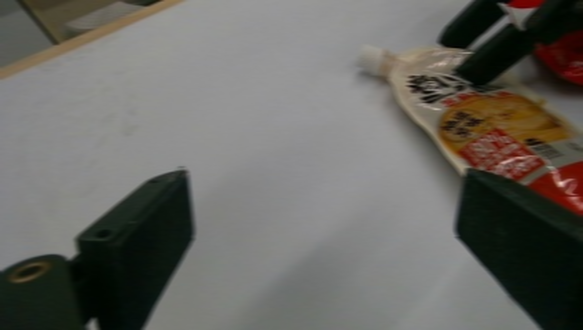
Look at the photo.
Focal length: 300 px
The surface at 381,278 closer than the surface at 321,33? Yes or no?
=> yes
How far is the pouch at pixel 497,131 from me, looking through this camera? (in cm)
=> 15.8
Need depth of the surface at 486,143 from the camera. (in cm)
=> 15.7
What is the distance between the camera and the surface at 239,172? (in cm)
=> 19.1
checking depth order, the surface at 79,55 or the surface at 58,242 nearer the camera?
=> surface at 58,242
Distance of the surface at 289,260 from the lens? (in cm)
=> 15.1
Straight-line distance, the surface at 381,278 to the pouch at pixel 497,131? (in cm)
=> 10.0
